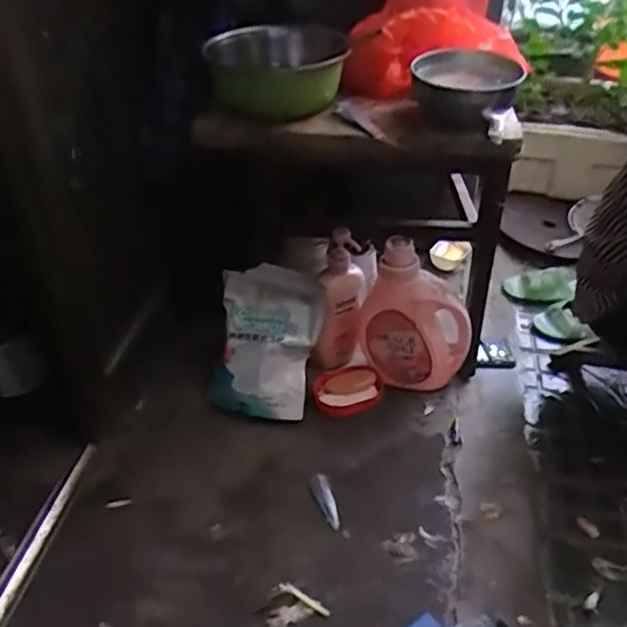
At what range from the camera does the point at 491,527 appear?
0.922m

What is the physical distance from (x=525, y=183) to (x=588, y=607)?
1151 mm

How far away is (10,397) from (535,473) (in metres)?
0.855

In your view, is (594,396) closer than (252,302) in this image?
No

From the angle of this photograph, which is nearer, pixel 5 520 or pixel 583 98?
pixel 5 520

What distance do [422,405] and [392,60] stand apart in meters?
0.536

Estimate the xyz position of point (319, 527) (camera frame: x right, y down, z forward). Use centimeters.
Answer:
(0.8, 29.9, 91.1)

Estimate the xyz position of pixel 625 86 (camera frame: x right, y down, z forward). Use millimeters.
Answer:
(816, -593, 1711)

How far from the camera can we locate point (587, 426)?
1.149 metres

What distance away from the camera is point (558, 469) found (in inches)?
41.15

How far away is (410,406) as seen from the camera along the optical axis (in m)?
1.090

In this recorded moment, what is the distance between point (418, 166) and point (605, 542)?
597mm

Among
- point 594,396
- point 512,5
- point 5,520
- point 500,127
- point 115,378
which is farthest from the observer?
point 512,5

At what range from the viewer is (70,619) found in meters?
0.808

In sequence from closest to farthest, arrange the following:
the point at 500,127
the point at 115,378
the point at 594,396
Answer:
the point at 500,127 → the point at 115,378 → the point at 594,396

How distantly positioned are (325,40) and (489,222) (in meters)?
0.359

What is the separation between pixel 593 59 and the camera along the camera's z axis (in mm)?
1730

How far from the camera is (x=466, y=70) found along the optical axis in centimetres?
91.2

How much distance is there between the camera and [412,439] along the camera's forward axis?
3.403 ft

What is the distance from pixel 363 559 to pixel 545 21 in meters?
1.364

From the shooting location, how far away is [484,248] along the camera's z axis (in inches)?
40.10

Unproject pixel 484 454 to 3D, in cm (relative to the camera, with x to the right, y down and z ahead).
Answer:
(26.8, 22.1, 102.4)

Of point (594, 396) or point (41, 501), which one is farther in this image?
point (594, 396)
